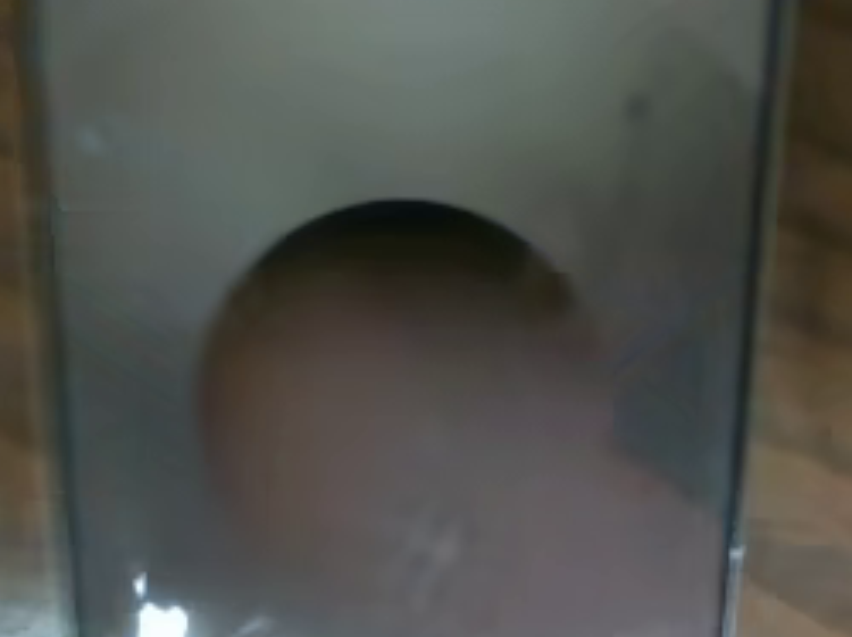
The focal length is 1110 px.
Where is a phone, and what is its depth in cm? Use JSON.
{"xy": [407, 114], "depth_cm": 11.1}
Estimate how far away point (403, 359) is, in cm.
11.7
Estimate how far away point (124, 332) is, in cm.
11.5
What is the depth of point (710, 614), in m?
0.129
